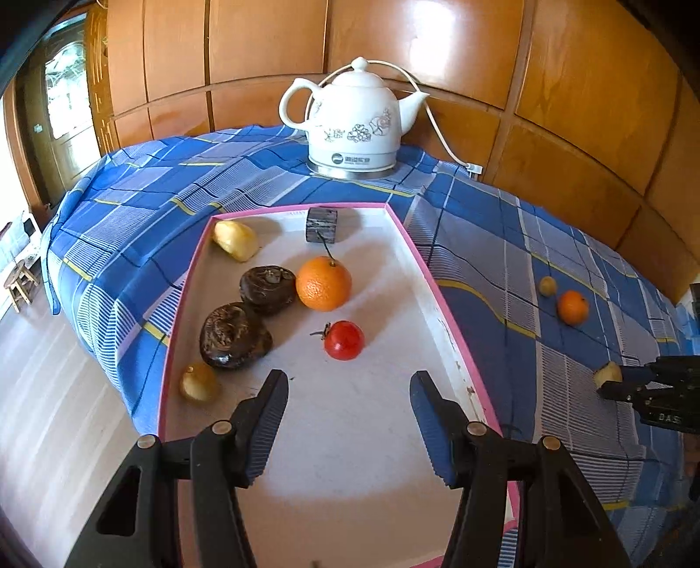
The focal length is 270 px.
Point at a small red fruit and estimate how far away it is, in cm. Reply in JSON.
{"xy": [344, 340], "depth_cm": 16.8}
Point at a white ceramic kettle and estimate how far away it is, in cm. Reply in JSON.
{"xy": [355, 125], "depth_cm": 31.7}
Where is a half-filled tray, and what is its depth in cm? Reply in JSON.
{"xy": [348, 490], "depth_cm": 12.7}
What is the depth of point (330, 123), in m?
0.323
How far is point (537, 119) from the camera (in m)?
0.326
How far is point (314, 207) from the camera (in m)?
0.244
